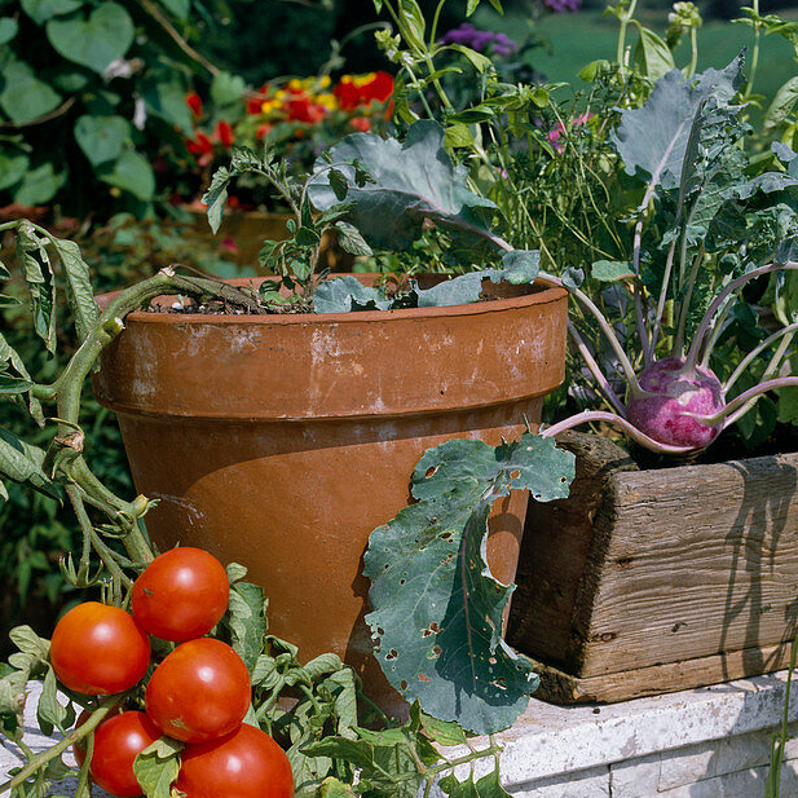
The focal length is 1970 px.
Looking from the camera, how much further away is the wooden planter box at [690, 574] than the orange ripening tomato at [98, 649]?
about 10.4in

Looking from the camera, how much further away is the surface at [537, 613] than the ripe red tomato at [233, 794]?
about 11.2in

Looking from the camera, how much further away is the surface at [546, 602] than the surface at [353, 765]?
about 7.3in

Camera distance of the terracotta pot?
about 44.1in

